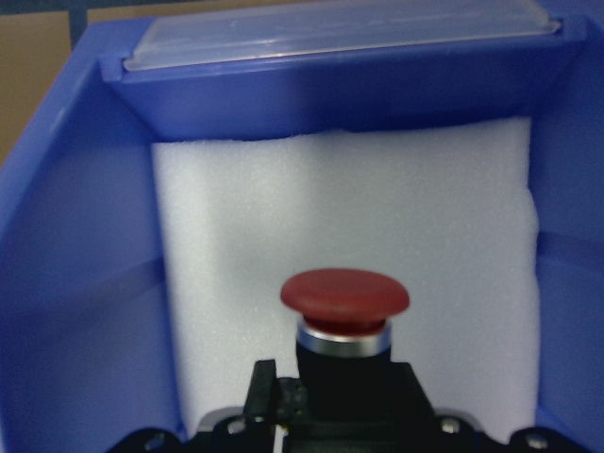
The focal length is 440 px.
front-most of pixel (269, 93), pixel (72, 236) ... pixel (72, 236)
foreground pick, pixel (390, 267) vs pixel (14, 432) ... pixel (14, 432)
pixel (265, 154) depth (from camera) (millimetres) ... 201
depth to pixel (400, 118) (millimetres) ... 193
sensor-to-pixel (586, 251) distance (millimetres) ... 167
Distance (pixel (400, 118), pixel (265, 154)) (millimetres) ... 62
